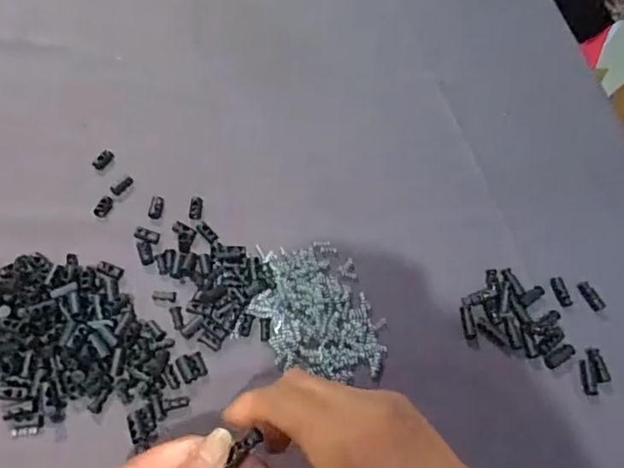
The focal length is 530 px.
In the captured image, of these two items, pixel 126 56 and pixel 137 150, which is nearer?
pixel 137 150

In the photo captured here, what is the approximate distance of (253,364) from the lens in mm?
372

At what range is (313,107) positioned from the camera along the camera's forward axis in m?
0.53

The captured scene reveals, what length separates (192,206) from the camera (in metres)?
0.44

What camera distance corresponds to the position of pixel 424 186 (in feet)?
1.63

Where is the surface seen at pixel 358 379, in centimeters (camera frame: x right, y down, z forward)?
(3.3, 10.3, 37.5)

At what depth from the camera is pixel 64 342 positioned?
357 millimetres

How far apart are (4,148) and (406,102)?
385 mm

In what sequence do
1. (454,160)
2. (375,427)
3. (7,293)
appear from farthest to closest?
(454,160), (7,293), (375,427)

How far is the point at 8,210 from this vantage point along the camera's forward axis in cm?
42.4

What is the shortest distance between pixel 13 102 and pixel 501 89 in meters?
0.50

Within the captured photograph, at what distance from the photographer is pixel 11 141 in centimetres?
46.8

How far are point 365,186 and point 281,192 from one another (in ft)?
0.26

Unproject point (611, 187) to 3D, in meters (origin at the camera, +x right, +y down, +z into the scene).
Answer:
(0.302, -0.047, 0.537)

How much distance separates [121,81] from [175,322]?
0.27 m

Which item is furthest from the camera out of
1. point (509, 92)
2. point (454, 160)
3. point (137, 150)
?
point (509, 92)

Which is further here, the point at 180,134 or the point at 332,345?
the point at 180,134

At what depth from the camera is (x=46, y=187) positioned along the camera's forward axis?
1.445 feet

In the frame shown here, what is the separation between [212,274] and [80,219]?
11.7cm

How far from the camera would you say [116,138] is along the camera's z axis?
0.47 meters

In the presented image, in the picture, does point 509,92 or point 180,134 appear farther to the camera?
point 509,92

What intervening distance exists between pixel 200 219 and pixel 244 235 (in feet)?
0.13

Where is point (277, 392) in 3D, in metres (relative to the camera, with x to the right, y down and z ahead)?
(-0.018, 0.081, 0.270)
